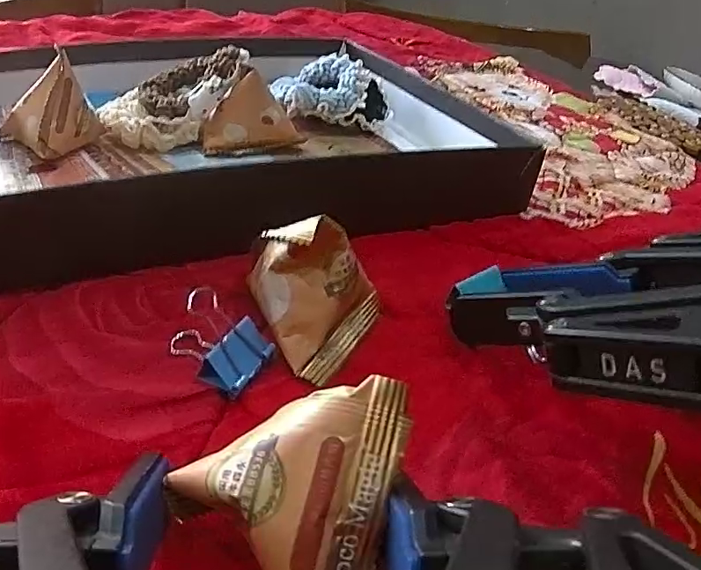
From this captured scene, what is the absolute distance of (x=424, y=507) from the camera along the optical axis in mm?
114

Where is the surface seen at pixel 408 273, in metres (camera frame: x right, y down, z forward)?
(0.025, -0.005, 0.284)

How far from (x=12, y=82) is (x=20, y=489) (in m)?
0.306

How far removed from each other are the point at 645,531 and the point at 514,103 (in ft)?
1.683

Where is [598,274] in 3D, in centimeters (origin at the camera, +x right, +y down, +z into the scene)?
(9.4, -0.5, 23.5)

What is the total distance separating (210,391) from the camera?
0.663 feet

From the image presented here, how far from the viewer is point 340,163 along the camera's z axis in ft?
0.898

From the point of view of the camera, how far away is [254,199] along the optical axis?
26.1 cm

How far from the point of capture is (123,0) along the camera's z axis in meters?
1.330

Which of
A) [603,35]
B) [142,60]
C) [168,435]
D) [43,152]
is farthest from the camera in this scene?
[603,35]

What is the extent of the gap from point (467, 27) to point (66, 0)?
61.3cm

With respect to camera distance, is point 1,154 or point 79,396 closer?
point 79,396

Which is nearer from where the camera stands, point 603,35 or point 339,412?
point 339,412

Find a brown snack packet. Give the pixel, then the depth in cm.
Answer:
(312, 501), 12.6 cm

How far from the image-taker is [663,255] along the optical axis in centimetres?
22.6

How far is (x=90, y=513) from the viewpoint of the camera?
10.2cm

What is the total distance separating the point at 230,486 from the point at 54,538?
0.163 feet

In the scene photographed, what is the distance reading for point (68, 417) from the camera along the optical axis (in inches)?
7.05
